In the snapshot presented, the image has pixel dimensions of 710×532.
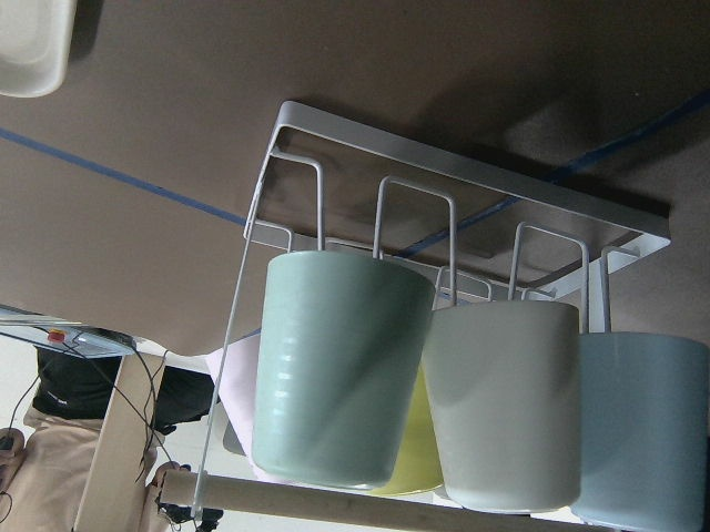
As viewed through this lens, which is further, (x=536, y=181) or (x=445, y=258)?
(x=445, y=258)

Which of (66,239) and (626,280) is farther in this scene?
(66,239)

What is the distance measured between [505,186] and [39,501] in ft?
5.537

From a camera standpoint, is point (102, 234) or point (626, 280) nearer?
point (626, 280)

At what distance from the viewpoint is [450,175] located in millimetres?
257

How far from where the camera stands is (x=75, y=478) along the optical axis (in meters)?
1.499

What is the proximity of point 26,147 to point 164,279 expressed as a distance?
0.631 ft

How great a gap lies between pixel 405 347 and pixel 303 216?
0.539ft

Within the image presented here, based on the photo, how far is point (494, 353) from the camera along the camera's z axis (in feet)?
0.702

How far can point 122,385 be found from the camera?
121.7cm

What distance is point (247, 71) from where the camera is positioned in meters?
0.229

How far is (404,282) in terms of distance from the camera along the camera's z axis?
7.90 inches

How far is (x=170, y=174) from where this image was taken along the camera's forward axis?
31.3 centimetres

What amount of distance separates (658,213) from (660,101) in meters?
0.094

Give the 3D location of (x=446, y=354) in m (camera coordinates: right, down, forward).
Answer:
(0.040, 0.037, 0.226)

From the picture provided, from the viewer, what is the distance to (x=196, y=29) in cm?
21.1

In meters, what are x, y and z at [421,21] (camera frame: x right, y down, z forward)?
(0.025, -0.094, 0.196)

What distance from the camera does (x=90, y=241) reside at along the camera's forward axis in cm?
41.5

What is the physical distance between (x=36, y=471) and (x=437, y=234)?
161.3 cm

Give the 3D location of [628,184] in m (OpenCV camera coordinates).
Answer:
(0.143, -0.044, 0.271)

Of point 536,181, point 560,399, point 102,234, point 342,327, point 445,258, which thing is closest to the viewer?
point 342,327

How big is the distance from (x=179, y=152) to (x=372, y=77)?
0.128 meters

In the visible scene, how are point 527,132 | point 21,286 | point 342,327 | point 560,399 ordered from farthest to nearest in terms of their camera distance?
point 21,286, point 527,132, point 560,399, point 342,327
